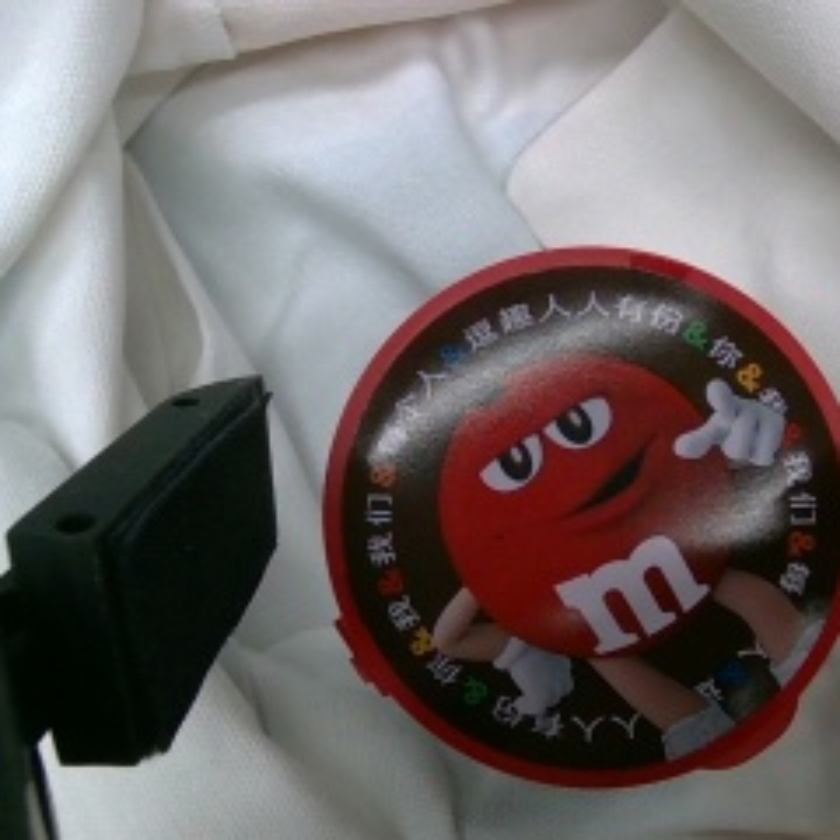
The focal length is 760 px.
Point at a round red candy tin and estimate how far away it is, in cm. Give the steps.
Pixel: (593, 505)
Opposite edges: (595, 250), (595, 785)
Size in pixels = 785 - 250 = 535 px
Real size: about 6.3 cm
Distance = focal length * real size / size in pixels = 760 * 6.3 / 535 = 8.9 cm
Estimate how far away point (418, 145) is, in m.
0.17
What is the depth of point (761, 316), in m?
0.08
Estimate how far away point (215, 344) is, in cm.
16.6
